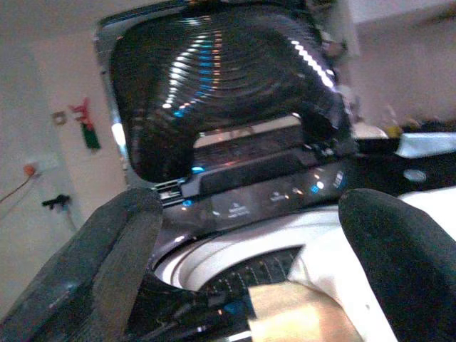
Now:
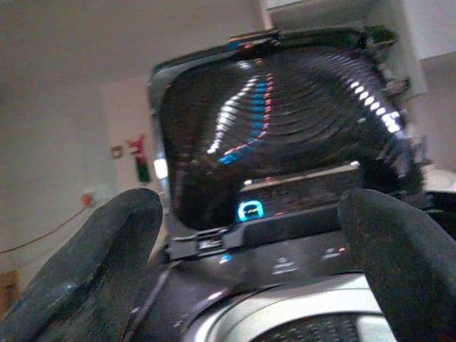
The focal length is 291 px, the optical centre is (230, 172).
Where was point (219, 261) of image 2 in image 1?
[179, 210]
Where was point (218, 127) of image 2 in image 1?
[171, 82]
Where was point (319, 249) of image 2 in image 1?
[268, 193]
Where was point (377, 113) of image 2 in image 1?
[314, 70]
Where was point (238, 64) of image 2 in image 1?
[187, 20]
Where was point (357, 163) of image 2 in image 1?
[296, 115]
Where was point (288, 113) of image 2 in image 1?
[236, 69]
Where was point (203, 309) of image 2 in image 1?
[165, 253]
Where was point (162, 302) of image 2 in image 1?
hidden
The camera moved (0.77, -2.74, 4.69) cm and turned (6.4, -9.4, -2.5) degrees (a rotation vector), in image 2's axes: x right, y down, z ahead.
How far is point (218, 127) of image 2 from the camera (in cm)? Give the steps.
In image 1: (171, 82)
Lens distortion: small
Corrected for the turn = (171, 82) rotated by (-6.4, 9.4, 2.5) degrees = (224, 117)
Disparity in y = 117 - 127 = -10 px
Pixels from centre = 117 - 172 = -55 px
Depth = (focal length * move down - pixels from centre * move ahead) / disparity = (291 * (-2.74) - (-55) * 4.69) / (-10) = (-797.34 - (-257.95)) / (-10) = -539.39 / (-10) = 53.9 cm
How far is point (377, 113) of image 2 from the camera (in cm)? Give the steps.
In image 1: (314, 70)
Lens distortion: small
Corrected for the turn = (314, 70) rotated by (-6.4, 9.4, 2.5) degrees = (369, 105)
Disparity in x = 369 - 377 = -8 px, too small to triangulate
Depth by eye ~ 52.5 cm
